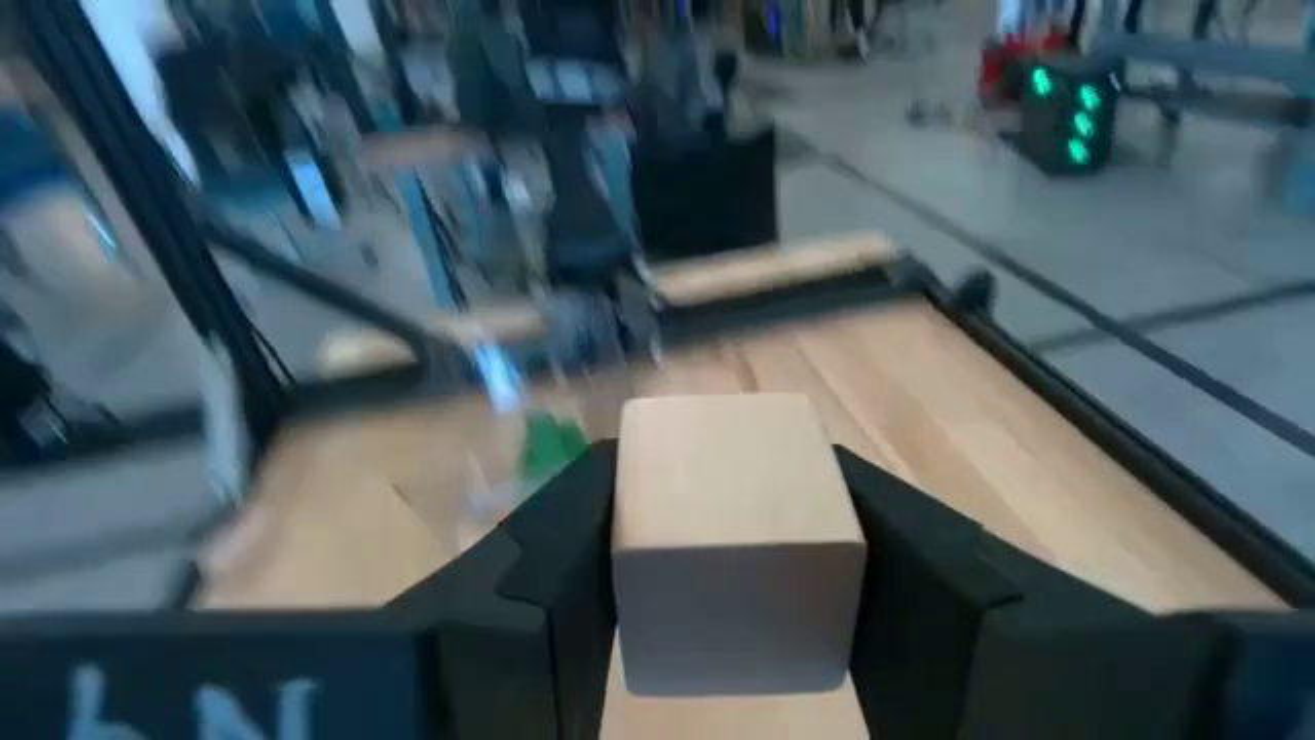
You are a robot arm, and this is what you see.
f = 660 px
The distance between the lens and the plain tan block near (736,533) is 3 inches.
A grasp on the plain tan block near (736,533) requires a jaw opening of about 1 inch.
